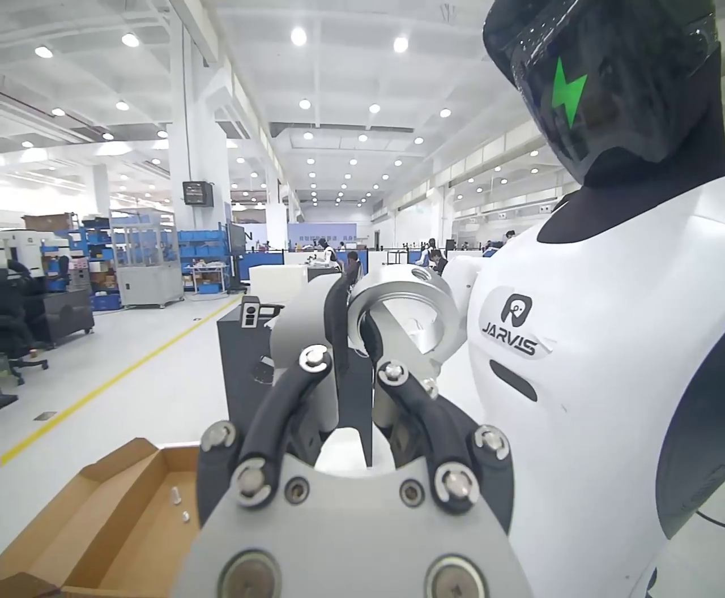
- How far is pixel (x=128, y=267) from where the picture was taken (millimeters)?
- The camera is 5224 millimeters from pixel (x=128, y=267).
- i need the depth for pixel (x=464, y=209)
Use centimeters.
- Maybe 803.7 centimeters.
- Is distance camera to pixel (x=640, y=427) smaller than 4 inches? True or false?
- False
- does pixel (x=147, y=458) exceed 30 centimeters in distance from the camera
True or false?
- True
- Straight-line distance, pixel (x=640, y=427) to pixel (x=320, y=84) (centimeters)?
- Looks like 715.5 centimeters.
